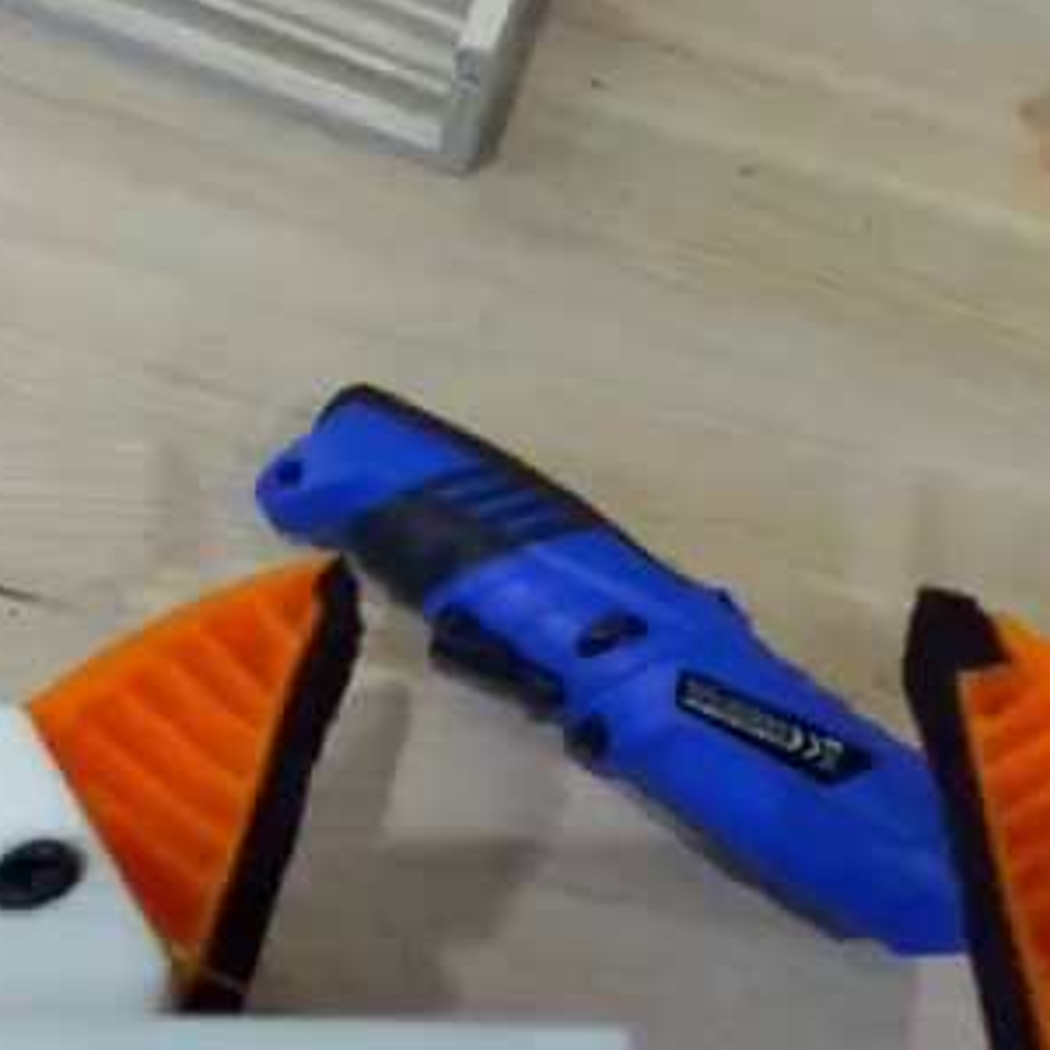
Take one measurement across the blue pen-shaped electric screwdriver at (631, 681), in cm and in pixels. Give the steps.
Real size: about 4.9 cm
Opposite edges: (578, 756), (701, 586)
Size in the image = sqrt((701 - 578)^2 + (756 - 586)^2) = 210 px
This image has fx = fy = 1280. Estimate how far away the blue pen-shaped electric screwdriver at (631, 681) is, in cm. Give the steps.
Distance from the camera = focal length * real size / size in the image = 1280 * 4.9 / 210 = 29.9 cm
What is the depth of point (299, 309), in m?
0.35
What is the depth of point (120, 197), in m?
0.34
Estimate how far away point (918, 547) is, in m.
0.37
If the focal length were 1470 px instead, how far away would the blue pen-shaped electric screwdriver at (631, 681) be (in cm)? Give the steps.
Distance from the camera = focal length * real size / size in the image = 1470 * 4.9 / 210 = 34.3 cm
